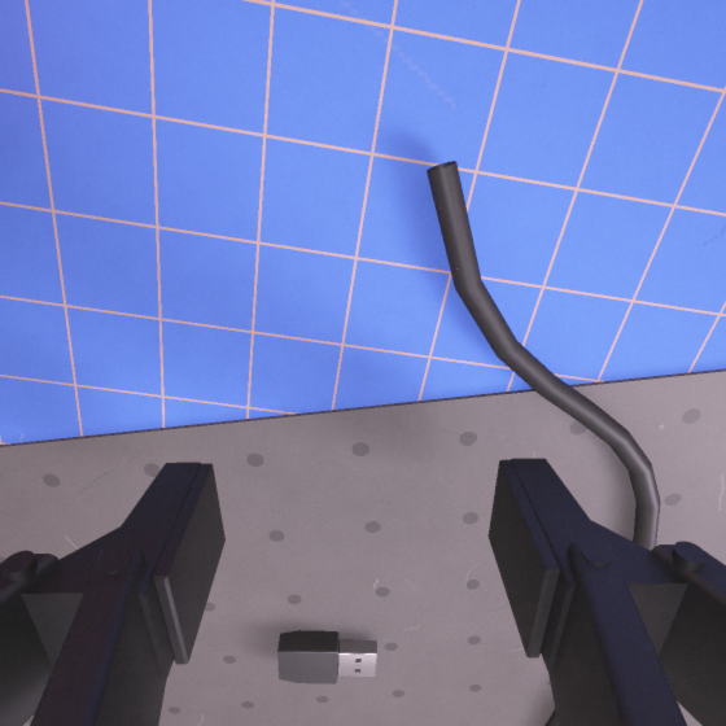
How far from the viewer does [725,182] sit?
96 mm

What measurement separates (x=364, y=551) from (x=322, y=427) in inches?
1.73

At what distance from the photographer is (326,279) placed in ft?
0.343

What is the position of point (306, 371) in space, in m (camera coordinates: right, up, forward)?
(-0.013, -0.002, 0.115)

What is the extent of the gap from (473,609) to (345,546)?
48 mm

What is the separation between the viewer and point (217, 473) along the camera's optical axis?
127mm

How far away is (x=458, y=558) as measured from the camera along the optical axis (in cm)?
14.2

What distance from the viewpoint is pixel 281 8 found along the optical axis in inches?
3.25

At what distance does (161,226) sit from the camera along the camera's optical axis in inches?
3.91

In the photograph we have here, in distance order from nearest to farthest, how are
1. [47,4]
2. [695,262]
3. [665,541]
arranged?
[47,4] → [695,262] → [665,541]

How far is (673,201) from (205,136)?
90 mm

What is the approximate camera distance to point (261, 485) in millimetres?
129

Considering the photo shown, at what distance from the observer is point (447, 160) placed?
0.094 m

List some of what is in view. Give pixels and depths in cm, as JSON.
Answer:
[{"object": "plug", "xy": [323, 657], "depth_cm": 15.2}]

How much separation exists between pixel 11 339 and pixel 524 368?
11.3cm

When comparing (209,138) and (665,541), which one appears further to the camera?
(665,541)

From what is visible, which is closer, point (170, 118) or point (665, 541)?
point (170, 118)

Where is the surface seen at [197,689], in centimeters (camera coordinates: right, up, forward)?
(-5.7, -11.2, 17.2)
